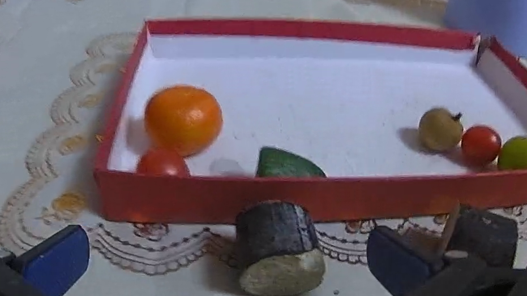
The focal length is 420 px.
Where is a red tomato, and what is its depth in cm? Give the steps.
Location: (160, 160)
Edges: (139, 160), (185, 162)
Size in the image = √((185 − 139)² + (162 − 160)²) = 46 px
True size ≈ 2.3 cm
Depth = focal length × true size ÷ size in the image = 420 × 2.3 ÷ 46 = 21.0 cm
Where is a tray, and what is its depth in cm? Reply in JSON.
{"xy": [339, 94], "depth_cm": 30.4}
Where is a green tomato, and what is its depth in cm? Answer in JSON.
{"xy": [522, 153], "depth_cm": 20.9}
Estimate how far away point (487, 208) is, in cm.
20.7
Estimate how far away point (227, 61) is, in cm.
34.0
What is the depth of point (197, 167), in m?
0.23
